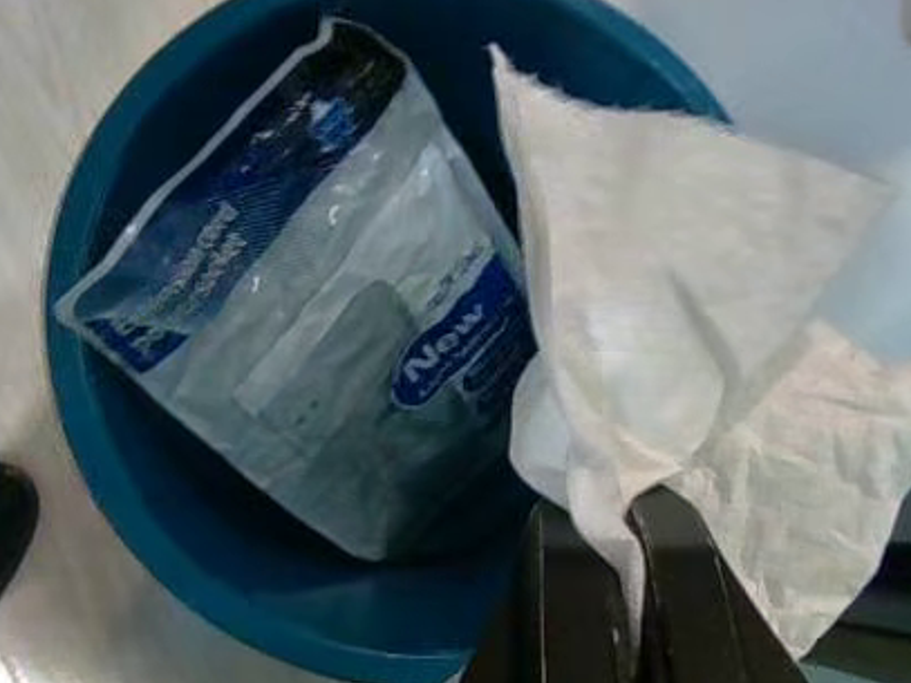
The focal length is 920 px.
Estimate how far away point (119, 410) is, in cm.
36.6
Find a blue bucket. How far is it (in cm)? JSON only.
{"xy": [424, 12], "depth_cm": 40.4}
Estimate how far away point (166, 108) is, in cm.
36.3
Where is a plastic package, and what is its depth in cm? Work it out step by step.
Pixel: (310, 296)
Opposite edges: (220, 451), (471, 165)
Span in the image = sqrt((471 - 220)^2 + (451 - 165)^2) = 381 px
Actual span: about 18.2 cm
Depth = focal length * actual span / span in the image = 920 * 18.2 / 381 = 43.9 cm
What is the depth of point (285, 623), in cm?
35.6
